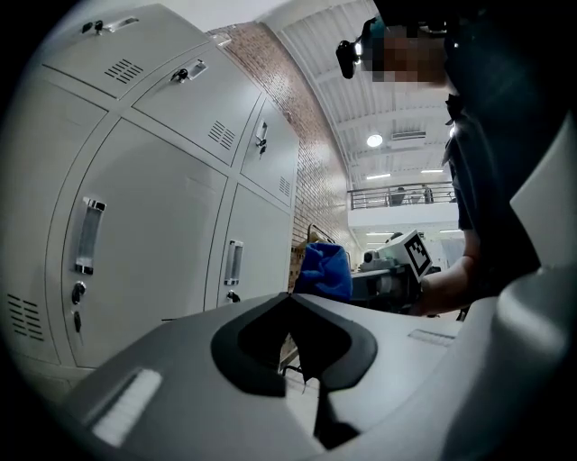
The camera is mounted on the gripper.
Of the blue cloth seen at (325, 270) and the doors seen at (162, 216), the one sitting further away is the doors.
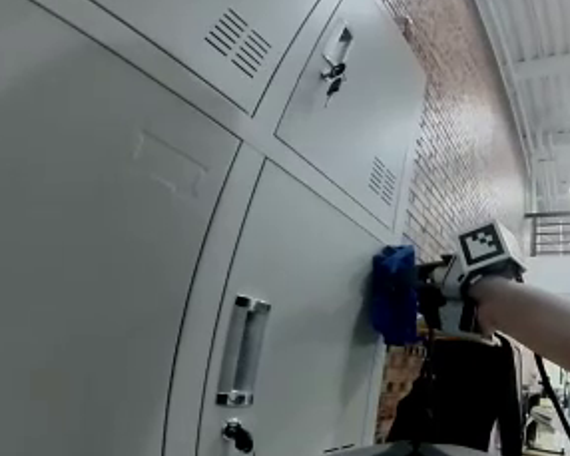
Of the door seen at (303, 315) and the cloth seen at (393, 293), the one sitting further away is the cloth.
